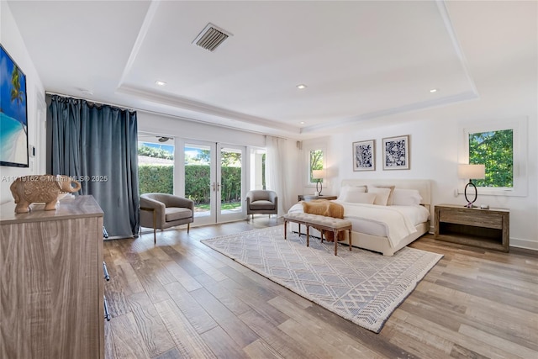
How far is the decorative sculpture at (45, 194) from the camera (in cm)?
118.9
